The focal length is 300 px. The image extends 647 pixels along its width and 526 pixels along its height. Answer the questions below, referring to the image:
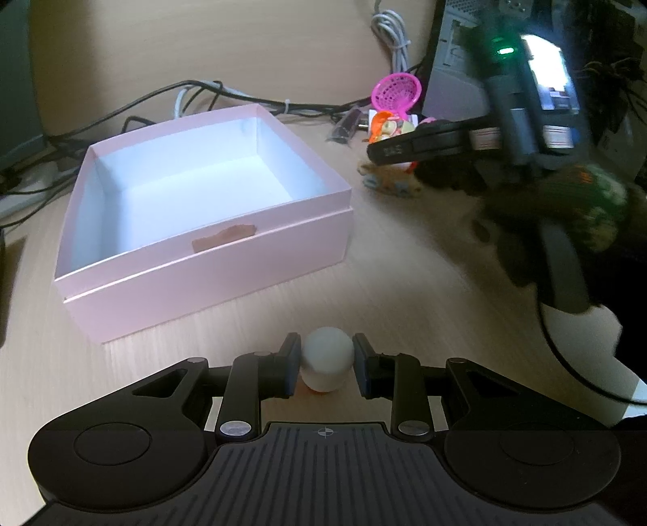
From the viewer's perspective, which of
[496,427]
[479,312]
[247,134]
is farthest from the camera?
[247,134]

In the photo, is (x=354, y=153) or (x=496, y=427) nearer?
(x=496, y=427)

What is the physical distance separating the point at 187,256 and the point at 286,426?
5.10 inches

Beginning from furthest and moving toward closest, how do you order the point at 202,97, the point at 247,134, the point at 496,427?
the point at 202,97, the point at 247,134, the point at 496,427

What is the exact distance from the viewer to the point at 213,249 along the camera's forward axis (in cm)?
16.8

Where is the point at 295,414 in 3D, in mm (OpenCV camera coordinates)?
(-16, 86, 158)

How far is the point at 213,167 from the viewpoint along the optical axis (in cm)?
31.9

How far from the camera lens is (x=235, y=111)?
0.954ft

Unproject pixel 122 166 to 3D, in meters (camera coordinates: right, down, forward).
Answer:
(-0.221, -0.109, 0.262)

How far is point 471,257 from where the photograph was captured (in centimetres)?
26.2

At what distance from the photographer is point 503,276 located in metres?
0.25

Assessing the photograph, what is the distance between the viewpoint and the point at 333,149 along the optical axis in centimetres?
37.7

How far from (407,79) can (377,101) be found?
62mm

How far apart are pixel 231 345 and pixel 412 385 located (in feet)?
0.45

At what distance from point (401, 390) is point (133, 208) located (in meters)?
0.30

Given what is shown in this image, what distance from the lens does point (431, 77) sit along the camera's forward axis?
0.37 m

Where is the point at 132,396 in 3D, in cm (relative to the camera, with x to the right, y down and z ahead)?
(-5.2, 3.6, 6.4)

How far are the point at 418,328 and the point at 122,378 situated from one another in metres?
0.21

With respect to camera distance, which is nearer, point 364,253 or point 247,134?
point 364,253

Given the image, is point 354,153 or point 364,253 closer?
point 364,253

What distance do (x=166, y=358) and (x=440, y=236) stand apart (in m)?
0.26

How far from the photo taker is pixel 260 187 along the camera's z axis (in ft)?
0.97

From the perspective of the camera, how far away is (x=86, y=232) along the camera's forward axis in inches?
7.33
